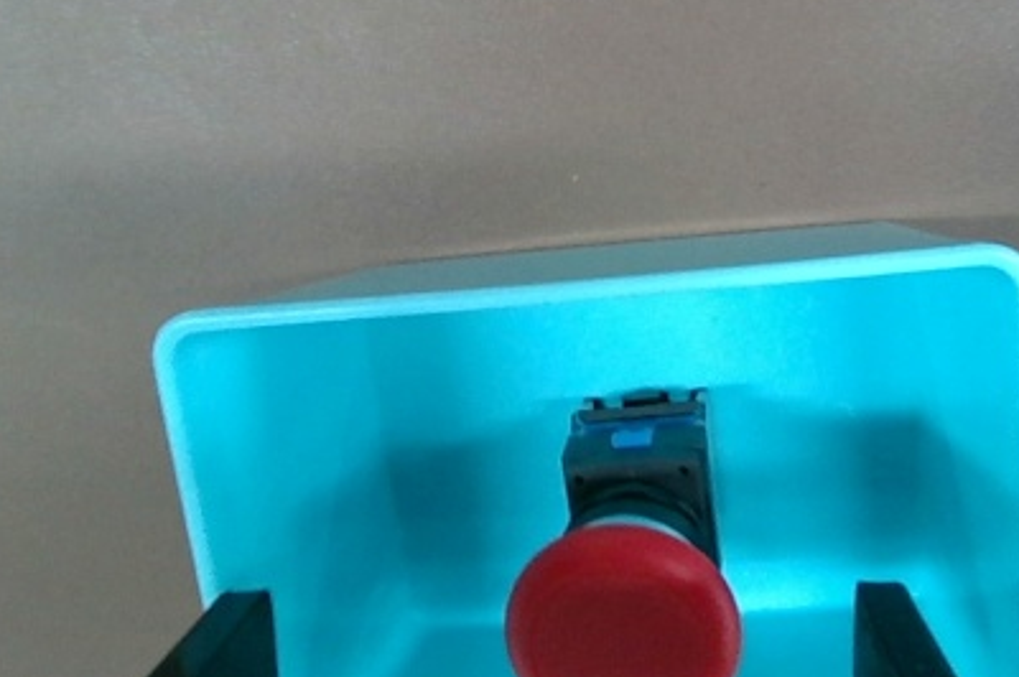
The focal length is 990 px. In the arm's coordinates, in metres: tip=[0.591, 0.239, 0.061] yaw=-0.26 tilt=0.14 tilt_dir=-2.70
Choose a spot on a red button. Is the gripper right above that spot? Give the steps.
Red button: pixel (625, 637)
Spot straight below the gripper: (570, 610)
Offset right in the image: about 0.010 m
Offset up in the image: about 0.002 m
Image right, in the arm's axes = (cos(yaw), sin(yaw)) = (cos(-0.26), sin(-0.26)) = (0.966, -0.257)
Image up, in the arm's axes = (-sin(yaw), cos(yaw)) = (0.257, 0.966)
Move = offset right * image right + offset up * image up = 0.010 * (0.966, -0.257) + 0.002 * (0.257, 0.966) = (0.010, -0.001) m
Goal = tip + move = (0.591, 0.239) + (0.010, -0.001) = (0.601, 0.238) m
Length of the move = sqrt(0.010^2 + (-0.001)^2) = 0.010 m
Lined up (within 0.02 m)? 0.010 < 0.02, so yes
